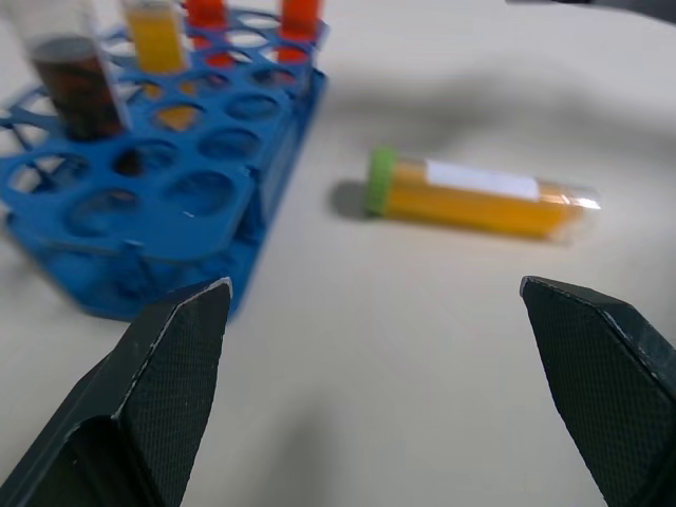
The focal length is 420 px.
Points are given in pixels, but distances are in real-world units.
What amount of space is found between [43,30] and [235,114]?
0.088m

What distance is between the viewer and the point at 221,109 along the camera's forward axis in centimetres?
21.6

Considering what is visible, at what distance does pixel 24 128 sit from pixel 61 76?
5.0 cm

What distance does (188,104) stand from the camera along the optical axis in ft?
0.723

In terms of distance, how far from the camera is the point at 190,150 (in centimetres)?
19.1

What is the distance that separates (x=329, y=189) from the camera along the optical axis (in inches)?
9.68

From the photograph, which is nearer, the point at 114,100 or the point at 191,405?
the point at 191,405

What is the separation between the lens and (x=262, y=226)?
209mm

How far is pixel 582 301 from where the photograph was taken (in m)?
0.078

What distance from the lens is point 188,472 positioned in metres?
0.073

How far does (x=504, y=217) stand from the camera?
0.722 feet

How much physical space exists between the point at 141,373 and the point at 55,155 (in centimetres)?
16.7

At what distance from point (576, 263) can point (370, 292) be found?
0.113 m

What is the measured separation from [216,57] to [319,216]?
0.428ft

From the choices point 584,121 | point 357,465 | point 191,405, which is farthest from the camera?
point 584,121

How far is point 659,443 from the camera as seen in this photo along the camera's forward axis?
0.060 meters

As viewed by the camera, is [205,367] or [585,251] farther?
[585,251]

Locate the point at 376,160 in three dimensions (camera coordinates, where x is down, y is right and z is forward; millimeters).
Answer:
(-49, 19, 216)

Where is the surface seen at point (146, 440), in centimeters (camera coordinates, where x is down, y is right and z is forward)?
(2.7, -2.8, 6.0)

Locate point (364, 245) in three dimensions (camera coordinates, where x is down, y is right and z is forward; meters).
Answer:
(-0.005, 0.013, 0.216)

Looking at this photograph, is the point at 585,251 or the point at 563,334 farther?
the point at 585,251

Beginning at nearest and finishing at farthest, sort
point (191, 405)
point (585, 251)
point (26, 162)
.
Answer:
point (191, 405) < point (26, 162) < point (585, 251)

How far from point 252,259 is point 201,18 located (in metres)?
0.193
